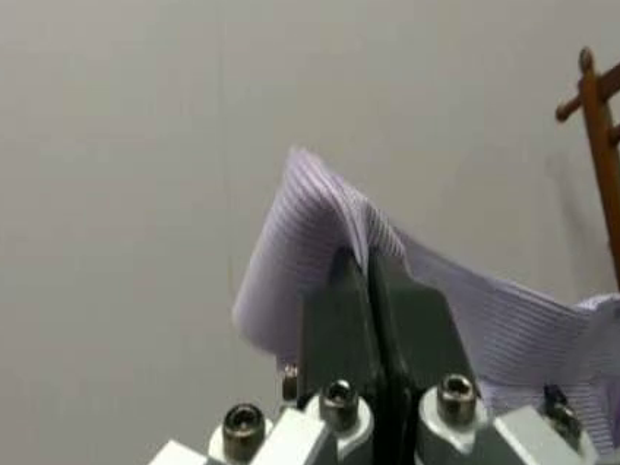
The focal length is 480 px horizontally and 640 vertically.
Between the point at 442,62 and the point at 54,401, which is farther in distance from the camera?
the point at 442,62

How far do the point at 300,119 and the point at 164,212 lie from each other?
272 millimetres

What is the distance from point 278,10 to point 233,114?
0.189m

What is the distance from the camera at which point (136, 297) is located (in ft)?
2.347

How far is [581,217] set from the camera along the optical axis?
3.198ft

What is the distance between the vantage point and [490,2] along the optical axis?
3.503 ft

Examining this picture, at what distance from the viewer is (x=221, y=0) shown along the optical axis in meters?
0.882

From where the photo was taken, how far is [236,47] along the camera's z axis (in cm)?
86.8

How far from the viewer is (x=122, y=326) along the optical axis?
0.697m

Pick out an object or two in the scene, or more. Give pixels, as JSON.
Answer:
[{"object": "cloth", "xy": [467, 312]}]

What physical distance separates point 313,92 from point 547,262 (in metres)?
0.521

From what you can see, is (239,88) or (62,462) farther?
(239,88)

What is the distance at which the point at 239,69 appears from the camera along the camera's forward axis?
33.77 inches

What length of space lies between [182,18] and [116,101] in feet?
0.546

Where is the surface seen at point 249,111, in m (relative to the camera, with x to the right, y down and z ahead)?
(-0.105, -0.156, 0.844)

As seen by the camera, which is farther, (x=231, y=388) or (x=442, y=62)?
(x=442, y=62)

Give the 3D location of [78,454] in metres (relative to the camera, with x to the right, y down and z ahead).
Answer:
(-0.319, 0.228, 0.638)

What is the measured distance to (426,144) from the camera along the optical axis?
92.8 centimetres
